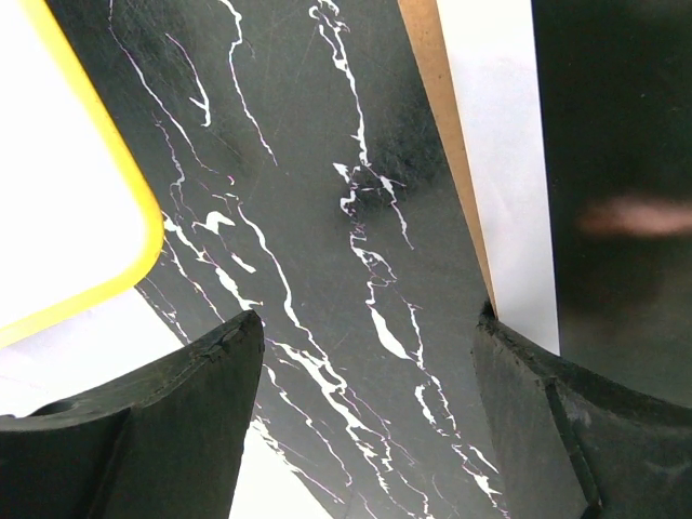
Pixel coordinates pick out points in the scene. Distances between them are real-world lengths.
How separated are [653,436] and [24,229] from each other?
0.158 metres

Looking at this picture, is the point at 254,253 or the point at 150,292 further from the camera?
the point at 150,292

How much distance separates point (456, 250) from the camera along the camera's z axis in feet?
0.434

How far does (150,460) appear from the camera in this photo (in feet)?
0.252

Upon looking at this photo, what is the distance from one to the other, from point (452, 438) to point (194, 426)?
0.461 feet

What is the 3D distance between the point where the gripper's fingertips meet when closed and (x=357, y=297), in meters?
0.021

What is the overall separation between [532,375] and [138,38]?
0.456 feet

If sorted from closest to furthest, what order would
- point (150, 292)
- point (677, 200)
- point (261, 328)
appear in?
point (677, 200) → point (261, 328) → point (150, 292)

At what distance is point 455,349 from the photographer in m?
0.161

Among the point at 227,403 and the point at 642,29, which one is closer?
the point at 642,29

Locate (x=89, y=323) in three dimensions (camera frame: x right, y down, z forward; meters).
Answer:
(-0.154, 0.039, 0.288)

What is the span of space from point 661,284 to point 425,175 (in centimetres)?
6.2

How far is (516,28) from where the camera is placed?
8.8cm

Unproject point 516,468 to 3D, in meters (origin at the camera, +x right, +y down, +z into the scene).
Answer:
(0.039, 0.048, 0.104)

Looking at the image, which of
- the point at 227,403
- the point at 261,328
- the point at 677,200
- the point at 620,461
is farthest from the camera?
the point at 261,328

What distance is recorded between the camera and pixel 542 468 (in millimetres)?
87

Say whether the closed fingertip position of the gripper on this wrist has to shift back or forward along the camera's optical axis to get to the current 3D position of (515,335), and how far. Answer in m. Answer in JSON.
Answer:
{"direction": "back", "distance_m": 0.031}

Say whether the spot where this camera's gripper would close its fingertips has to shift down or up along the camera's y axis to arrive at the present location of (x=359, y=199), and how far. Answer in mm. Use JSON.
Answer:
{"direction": "up", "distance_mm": 37}

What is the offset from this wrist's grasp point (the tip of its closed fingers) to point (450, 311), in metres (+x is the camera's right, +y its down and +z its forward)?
(0.027, -0.002, 0.002)

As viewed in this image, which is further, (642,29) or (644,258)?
(644,258)

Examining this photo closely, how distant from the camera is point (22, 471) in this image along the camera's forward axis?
52 mm

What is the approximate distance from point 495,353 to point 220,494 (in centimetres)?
7.6

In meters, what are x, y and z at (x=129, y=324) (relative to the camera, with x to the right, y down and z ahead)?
(-0.130, 0.039, 0.287)

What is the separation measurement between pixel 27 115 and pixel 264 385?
177 mm

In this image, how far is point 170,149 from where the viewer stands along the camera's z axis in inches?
6.48

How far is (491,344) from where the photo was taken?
0.125 m

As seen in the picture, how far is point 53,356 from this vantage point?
0.900 feet
